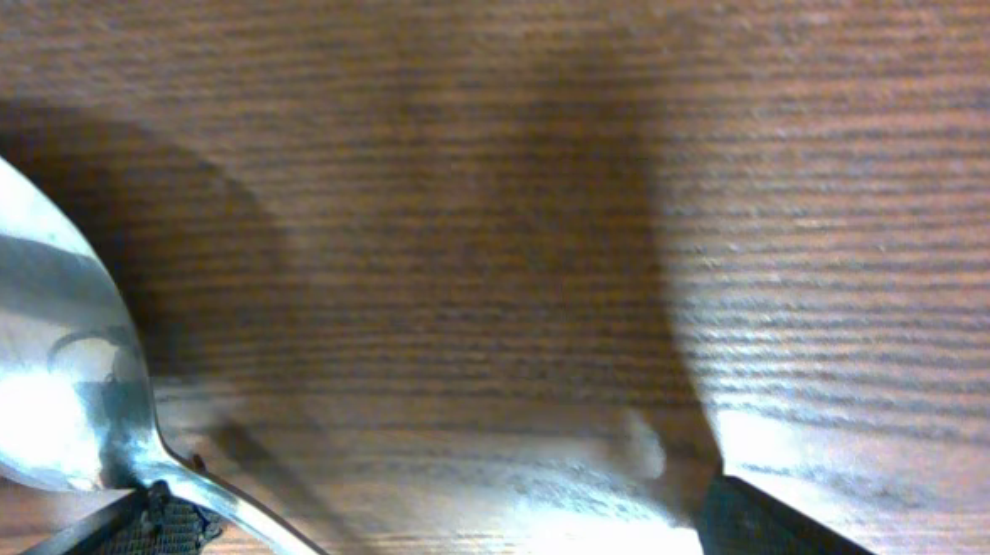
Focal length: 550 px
Q1. How far should you strafe to line up with the spoon at 31,370, in millimeters?
A1. left: 62 mm

Q2. How far above or below the gripper's pointing line does the spoon at 31,370 sit in the in-hand camera, in millimeters?
A2. up: 28 mm

